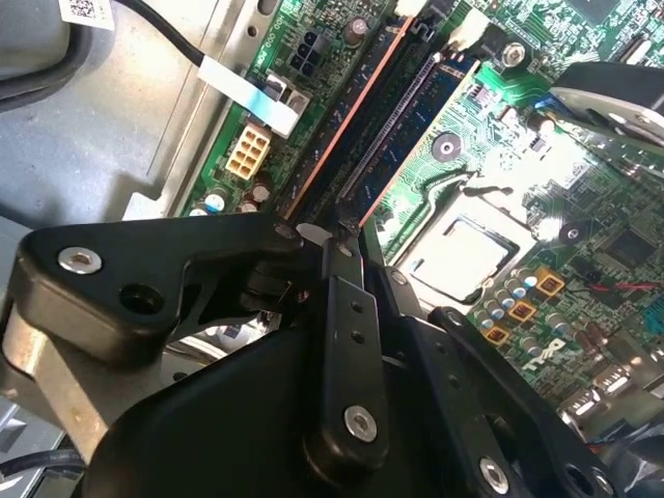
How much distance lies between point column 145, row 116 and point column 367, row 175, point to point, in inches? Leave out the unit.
3.8
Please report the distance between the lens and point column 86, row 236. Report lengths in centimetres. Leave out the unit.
7.5
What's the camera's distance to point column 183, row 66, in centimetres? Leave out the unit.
16.4
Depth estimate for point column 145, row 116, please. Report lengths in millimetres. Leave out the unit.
173
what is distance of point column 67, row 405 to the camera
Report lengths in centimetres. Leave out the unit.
6.4
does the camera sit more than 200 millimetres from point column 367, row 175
no
